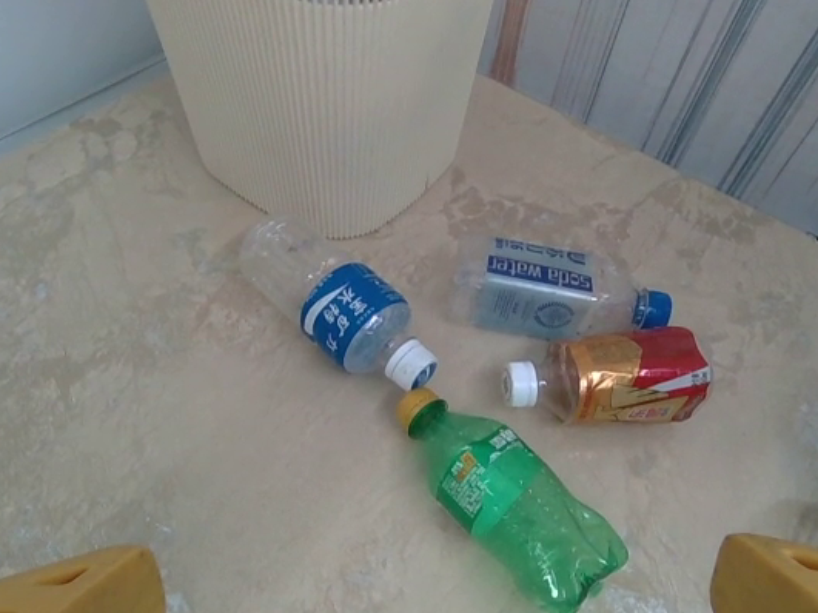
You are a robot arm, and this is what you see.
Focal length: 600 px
1. Can you say whether moving the gripper left would take it toward the green bottle @ <518, 507>? Write 1 for yes and 0 for no.
0
2. Which way does the red-label bottle @ <633, 376> have to go in the picture to reach the green bottle @ <518, 507>? Up or down?
down
3. Spatially speaking, is the gripper on the right-hand side of the red-label bottle @ <633, 376>? Write 1 for yes and 0 for no.
0
4. Would a 49 cm advance of the gripper push its fingertips past the spot where they're even with the red-label bottle @ <633, 376>? Write 1 for yes and 0 for no.
1
